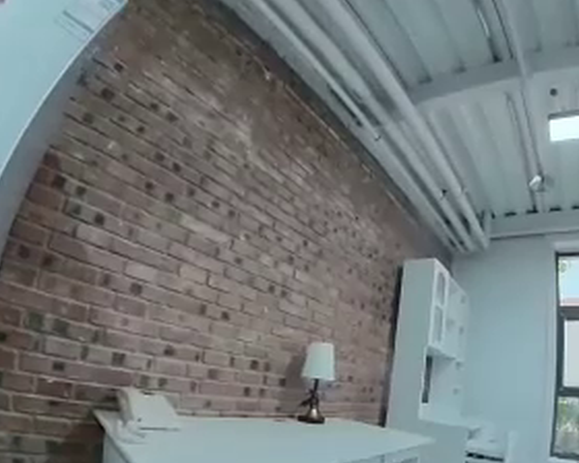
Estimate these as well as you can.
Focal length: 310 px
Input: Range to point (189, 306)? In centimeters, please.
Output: Its depth is about 114.8 centimeters.
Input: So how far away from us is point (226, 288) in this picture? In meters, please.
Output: Around 1.269 meters.
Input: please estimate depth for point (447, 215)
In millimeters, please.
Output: 2501 millimeters from the camera.
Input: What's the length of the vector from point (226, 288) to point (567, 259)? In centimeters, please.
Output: Somewhere around 335.1 centimeters.
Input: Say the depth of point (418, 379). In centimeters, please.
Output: I'd estimate 170.7 centimeters.
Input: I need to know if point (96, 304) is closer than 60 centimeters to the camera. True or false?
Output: false
